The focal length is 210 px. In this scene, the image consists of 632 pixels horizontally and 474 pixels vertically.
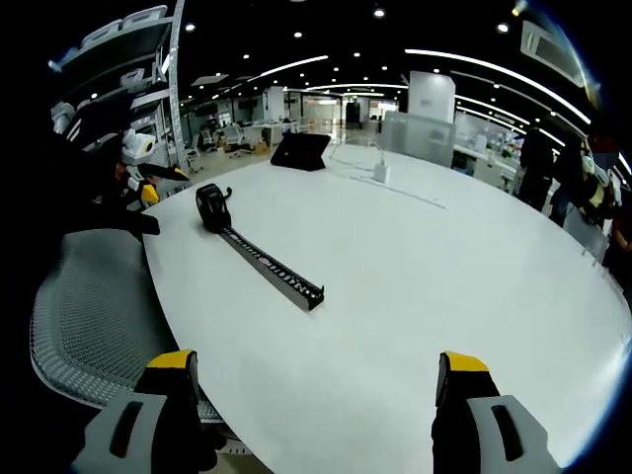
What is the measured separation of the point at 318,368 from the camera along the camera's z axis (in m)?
0.172

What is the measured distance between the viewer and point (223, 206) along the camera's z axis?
1.206 feet

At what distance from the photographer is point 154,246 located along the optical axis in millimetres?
334

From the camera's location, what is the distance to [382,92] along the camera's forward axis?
4307 mm

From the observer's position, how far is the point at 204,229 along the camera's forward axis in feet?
1.211

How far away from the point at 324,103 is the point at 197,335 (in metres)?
6.250

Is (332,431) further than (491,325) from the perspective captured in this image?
No

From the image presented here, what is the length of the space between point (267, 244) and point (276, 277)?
7.7 centimetres

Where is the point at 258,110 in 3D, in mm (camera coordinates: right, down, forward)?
(-1706, -4032, 4814)

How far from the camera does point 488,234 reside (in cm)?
33.8

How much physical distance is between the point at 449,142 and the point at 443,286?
1.086 meters

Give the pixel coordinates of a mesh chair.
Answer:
[90,306]

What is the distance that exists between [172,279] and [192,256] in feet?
0.187

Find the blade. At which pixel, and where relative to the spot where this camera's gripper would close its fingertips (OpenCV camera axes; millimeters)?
(271, 265), offset (-69, -43, 157)

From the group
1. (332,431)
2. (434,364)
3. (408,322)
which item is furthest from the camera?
(408,322)

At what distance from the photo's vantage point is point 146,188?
0.281m

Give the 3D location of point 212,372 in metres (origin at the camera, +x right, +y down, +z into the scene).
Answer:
(-0.103, 0.119, 0.162)

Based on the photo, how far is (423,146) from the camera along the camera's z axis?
0.989 metres
